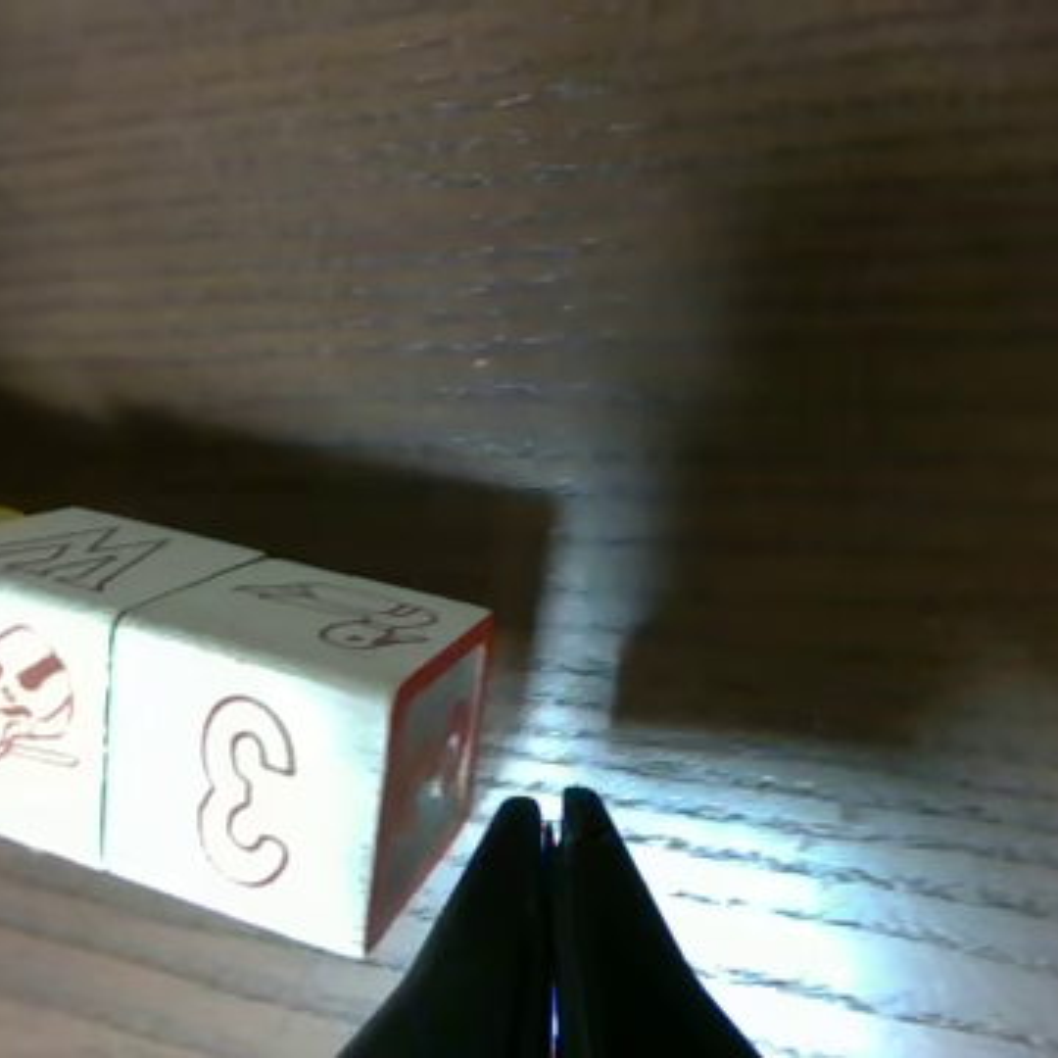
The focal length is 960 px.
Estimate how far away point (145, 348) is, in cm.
12.0
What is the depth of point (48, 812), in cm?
9.5
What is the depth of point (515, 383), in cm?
10.7
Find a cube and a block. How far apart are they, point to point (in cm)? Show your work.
Cube: at (7, 592), depth ~ 9.4 cm
Block: at (301, 674), depth ~ 8.5 cm
Difference across the image ~ 3.2 cm
Depth difference = 9.4 - 8.5 = 0.9 cm
Distance = sqrt(difference across the image**2 + depth difference**2) = sqrt(3.2**2 + 0.9**2) = 3.3 cm
